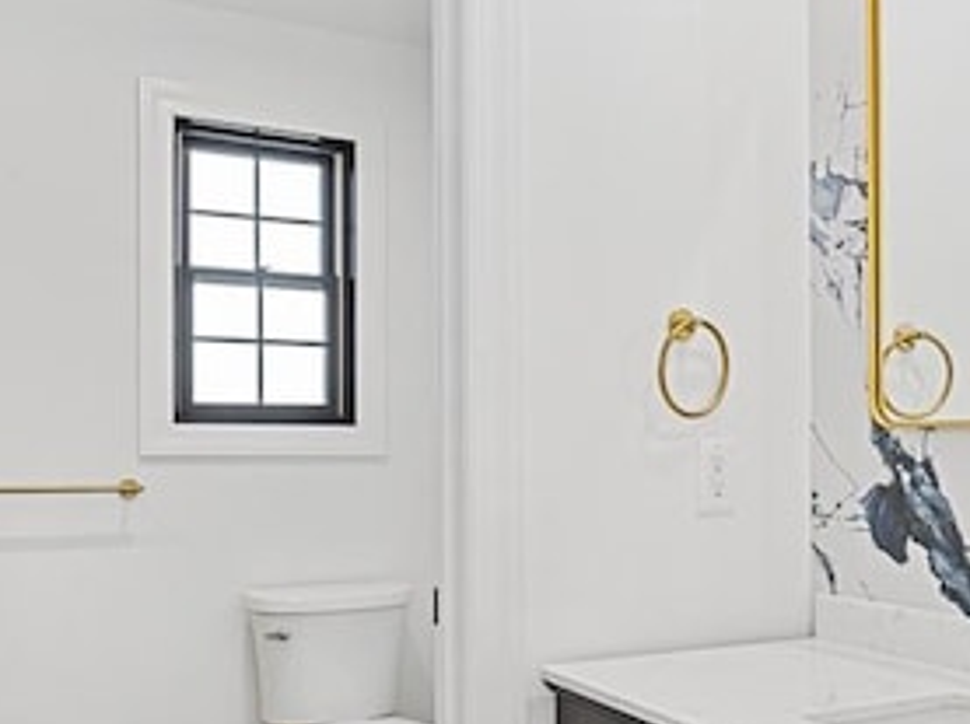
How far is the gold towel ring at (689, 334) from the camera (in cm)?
195.5
